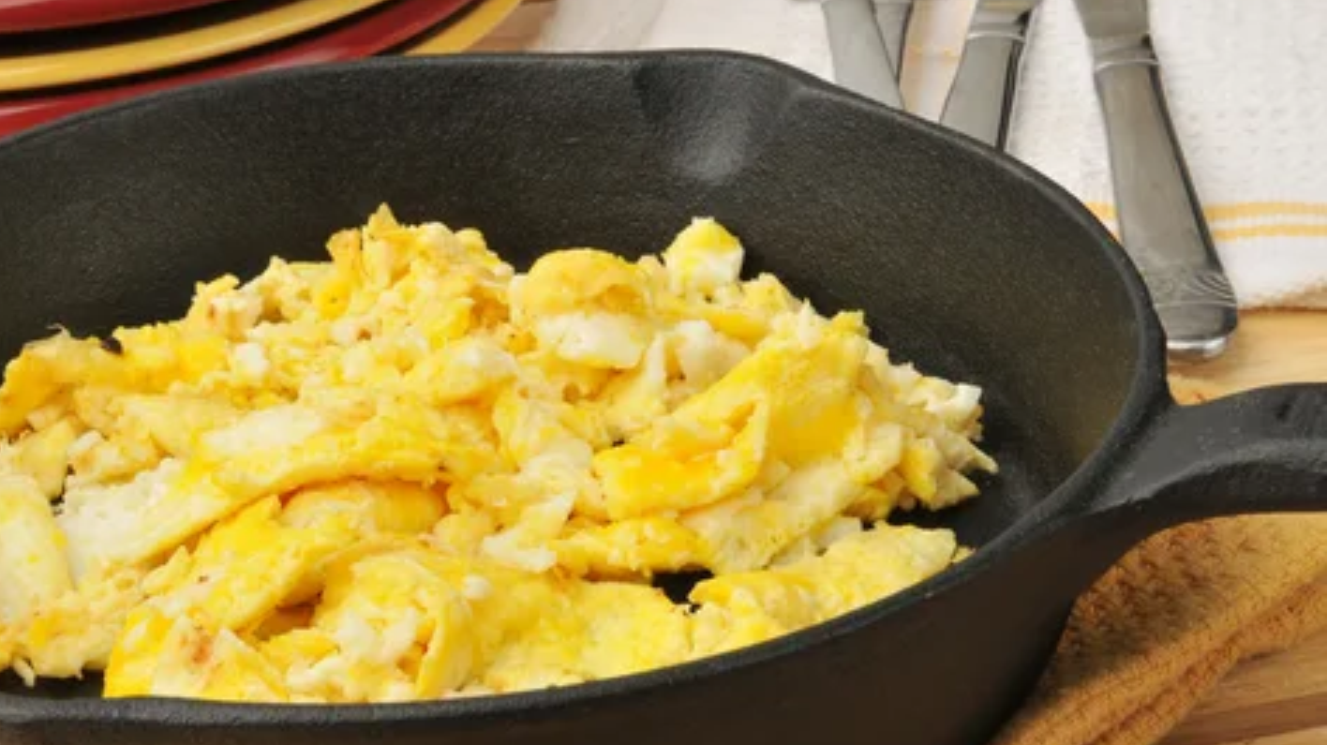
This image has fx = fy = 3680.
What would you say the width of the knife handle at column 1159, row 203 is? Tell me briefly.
17 mm, roughly.

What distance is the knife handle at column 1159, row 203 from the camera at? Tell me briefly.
That's 772 mm.

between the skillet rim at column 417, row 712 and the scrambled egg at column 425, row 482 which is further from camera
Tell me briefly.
The scrambled egg is deeper.

